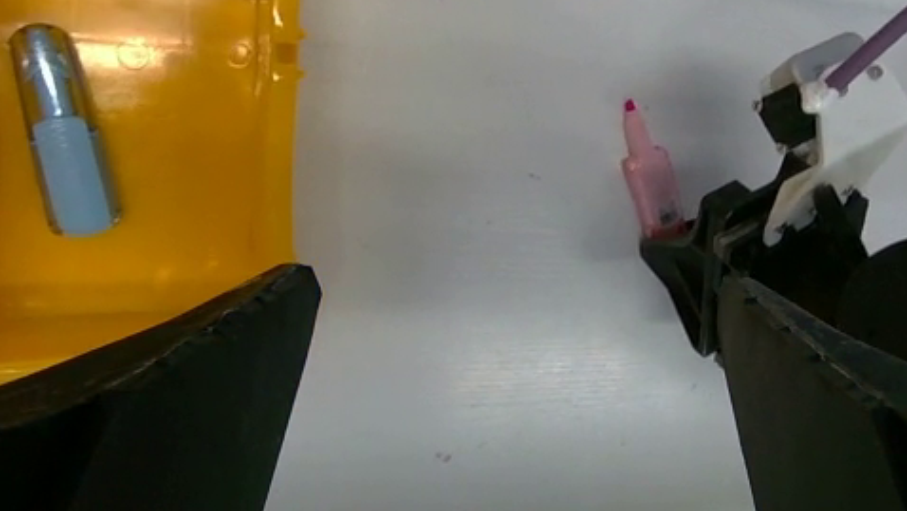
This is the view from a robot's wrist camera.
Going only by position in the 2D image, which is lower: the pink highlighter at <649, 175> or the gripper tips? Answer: The gripper tips are lower in the 2D image.
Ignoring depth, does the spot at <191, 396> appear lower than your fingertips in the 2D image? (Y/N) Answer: Y.
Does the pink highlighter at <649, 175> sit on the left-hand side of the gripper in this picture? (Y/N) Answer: N
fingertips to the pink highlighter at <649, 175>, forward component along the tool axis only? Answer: I'd say 198 millimetres.
